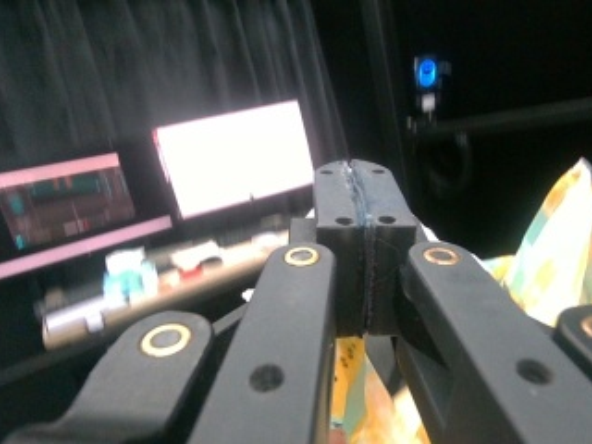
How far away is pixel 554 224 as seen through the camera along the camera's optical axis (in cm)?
23.9

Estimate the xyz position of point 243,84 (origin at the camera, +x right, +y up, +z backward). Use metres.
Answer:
(-0.251, 0.668, -1.971)

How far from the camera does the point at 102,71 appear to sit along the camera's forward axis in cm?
172.5

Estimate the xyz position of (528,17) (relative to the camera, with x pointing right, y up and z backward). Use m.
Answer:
(0.653, 0.576, -1.073)

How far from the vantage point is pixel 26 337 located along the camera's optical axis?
147.9 cm

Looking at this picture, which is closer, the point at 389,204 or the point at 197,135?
the point at 389,204

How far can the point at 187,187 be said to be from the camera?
1551mm

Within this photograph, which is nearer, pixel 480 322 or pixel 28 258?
pixel 480 322

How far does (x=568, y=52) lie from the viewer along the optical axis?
3.339 feet

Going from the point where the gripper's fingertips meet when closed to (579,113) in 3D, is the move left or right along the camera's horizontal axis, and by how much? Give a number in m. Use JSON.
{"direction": "right", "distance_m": 0.741}

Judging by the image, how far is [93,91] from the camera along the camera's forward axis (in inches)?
67.53

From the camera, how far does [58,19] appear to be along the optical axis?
1646mm

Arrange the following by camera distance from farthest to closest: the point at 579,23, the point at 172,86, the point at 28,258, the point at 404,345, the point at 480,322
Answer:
the point at 172,86
the point at 28,258
the point at 579,23
the point at 404,345
the point at 480,322

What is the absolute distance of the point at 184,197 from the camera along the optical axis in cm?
154.5

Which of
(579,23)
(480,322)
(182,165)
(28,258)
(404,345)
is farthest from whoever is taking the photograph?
(182,165)

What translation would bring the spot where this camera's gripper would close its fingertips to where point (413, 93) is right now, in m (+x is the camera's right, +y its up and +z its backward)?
(0.384, 0.429, -1.218)

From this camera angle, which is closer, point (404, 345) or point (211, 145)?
point (404, 345)

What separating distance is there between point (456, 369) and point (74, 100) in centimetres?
193.4

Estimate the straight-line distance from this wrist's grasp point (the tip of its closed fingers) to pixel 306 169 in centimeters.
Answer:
167.7

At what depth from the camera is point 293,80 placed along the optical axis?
2.05 metres

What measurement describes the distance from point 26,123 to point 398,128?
4.612 ft

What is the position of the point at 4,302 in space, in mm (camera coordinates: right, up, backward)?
(-1001, -278, -1460)

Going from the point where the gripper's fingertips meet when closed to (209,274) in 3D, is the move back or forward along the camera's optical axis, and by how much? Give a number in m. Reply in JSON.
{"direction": "forward", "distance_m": 1.122}

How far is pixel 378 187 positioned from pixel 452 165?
136.3 centimetres

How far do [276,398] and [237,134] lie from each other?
5.377 ft

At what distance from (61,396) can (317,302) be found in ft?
5.80

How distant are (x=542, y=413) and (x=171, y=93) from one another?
6.547 feet
